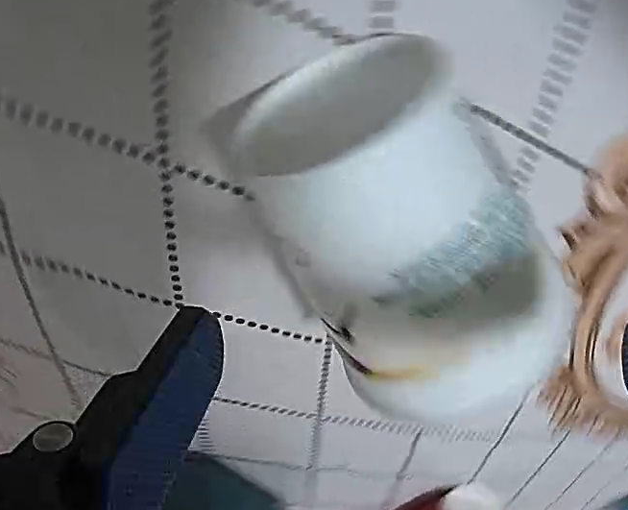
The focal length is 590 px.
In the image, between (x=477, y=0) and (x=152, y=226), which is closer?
(x=477, y=0)

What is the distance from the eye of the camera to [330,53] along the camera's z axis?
0.171m

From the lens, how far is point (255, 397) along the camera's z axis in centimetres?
30.3

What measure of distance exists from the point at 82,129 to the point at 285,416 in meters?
0.198

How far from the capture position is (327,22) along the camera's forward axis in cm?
16.4

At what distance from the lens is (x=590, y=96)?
0.191m

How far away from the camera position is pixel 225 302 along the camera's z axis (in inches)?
9.69

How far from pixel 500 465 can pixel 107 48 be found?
15.44 inches

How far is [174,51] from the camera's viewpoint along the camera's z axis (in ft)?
0.544

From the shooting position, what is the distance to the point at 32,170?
7.53 inches

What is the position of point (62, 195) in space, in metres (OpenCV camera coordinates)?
(-0.091, -0.018, 0.200)

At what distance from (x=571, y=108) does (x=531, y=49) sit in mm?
32

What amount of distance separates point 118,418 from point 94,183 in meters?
0.134

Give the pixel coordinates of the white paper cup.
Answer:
[397, 225]

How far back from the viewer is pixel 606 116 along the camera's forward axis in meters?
0.199

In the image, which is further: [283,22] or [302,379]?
[302,379]

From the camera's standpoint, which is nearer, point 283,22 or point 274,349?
point 283,22

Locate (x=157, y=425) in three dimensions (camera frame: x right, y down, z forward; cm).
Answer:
(-2.5, 2.7, 8.9)
